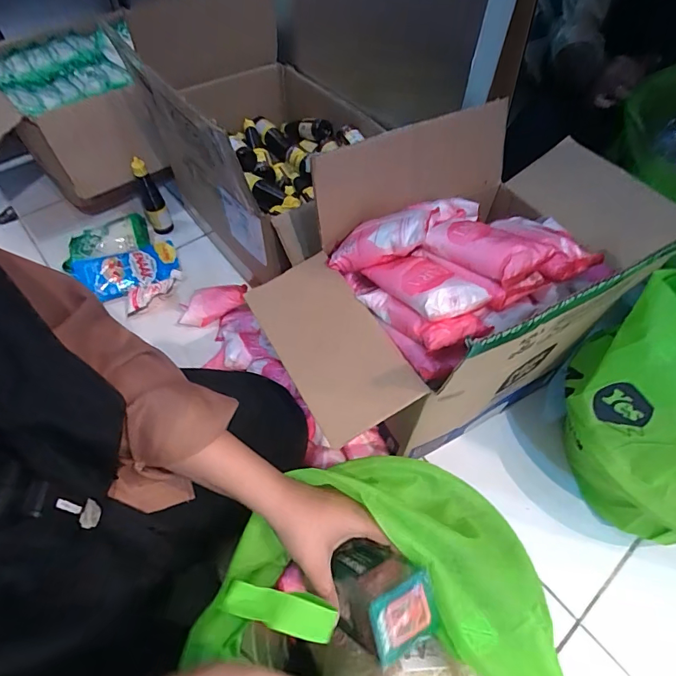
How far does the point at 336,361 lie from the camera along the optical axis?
467 millimetres

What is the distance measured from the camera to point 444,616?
1.174 feet

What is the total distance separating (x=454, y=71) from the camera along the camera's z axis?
97.9cm

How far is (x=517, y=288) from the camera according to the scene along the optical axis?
46.0 cm

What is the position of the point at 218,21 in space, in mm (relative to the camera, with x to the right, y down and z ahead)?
(-297, -788, 1076)

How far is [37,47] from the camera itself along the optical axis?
3.177 ft

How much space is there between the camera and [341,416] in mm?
437

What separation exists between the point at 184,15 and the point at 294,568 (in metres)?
1.343

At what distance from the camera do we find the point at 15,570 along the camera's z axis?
26.1cm

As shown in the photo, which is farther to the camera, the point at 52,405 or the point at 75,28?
the point at 75,28

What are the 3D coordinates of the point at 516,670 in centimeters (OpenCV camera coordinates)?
(14.4, 26.9, 35.0)

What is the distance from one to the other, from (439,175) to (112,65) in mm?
768

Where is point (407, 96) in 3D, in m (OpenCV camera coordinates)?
(0.177, -0.614, 1.100)

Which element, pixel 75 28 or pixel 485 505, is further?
pixel 75 28

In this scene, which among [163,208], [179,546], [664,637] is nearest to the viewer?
[179,546]

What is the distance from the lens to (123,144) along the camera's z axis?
84.1 cm

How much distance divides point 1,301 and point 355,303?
1.098 feet

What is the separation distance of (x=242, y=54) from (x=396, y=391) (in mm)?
1061

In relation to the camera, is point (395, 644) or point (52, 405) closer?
point (52, 405)

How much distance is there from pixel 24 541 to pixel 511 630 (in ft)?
1.243

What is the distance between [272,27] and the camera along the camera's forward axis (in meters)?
0.950

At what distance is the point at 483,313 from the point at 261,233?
14.05 inches

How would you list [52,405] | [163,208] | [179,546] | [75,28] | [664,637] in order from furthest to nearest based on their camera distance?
[75,28]
[163,208]
[664,637]
[179,546]
[52,405]
